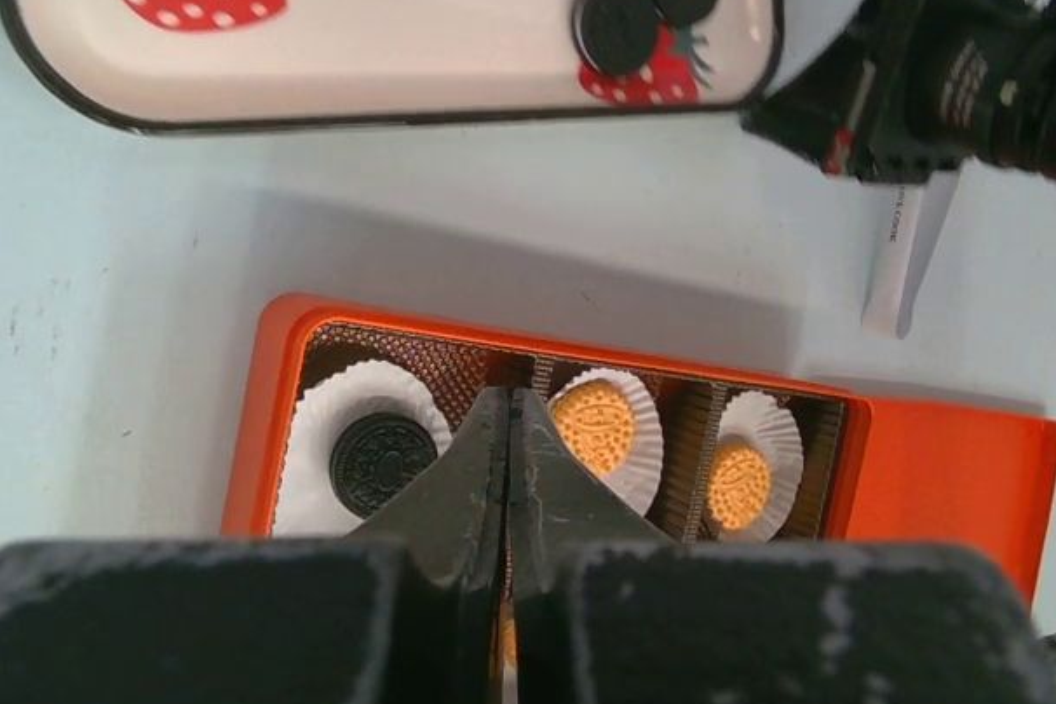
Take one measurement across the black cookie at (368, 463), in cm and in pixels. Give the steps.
True size ≈ 4.3 cm
Edges: (335, 493), (415, 423)
Size in the image = √((415 − 335)² + (493 − 423)²) = 106 px
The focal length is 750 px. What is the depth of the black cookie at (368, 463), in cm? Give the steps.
Depth = focal length × true size / size in the image = 750 × 4.3 / 106 = 30.4 cm
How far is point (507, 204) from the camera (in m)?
0.34
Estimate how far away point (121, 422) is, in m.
0.28
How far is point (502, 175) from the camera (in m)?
0.34
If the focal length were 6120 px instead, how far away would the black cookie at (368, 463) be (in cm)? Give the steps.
Depth = focal length × true size / size in the image = 6120 × 4.3 / 106 = 248.3 cm
